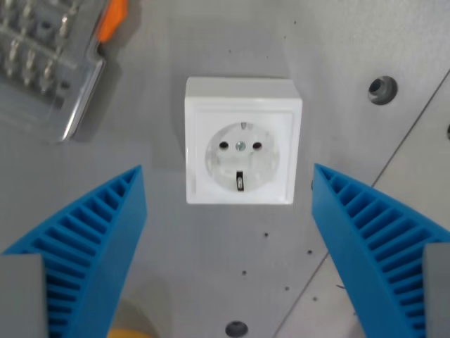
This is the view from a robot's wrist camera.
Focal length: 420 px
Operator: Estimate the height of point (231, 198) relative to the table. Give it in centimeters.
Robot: Its height is 5.2 cm.
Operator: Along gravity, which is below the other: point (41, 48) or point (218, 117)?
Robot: It's point (41, 48).
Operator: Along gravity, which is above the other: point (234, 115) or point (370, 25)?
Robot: It's point (234, 115).
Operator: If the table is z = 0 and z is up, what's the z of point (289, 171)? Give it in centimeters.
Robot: It's 4.9 cm up.
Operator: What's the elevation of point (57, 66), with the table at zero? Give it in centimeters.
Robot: It's 1.6 cm up.
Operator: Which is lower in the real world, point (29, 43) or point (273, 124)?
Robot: Point (29, 43) is lower.
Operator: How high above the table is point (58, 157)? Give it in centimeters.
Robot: Its height is 0.0 cm.
